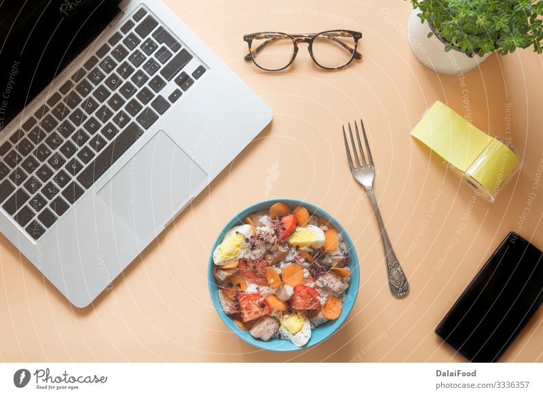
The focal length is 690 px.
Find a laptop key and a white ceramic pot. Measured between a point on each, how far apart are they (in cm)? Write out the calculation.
Laptop key: pixel (110, 155), depth ≈ 76.8 cm
White ceramic pot: pixel (437, 49), depth ≈ 75.6 cm
Offset across the image ≈ 37.6 cm
Depth offset = 76.8 - 75.6 = 1.2 cm
Total distance = √(offset across the image² + depth offset²) = √(37.6² + 1.2²) = 37.6 cm
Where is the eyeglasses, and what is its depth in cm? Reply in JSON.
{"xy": [317, 49], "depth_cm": 80.5}
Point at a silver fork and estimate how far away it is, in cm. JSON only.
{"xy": [367, 182], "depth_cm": 78.9}
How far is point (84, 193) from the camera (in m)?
0.767
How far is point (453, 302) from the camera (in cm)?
78.8
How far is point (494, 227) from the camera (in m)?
0.791
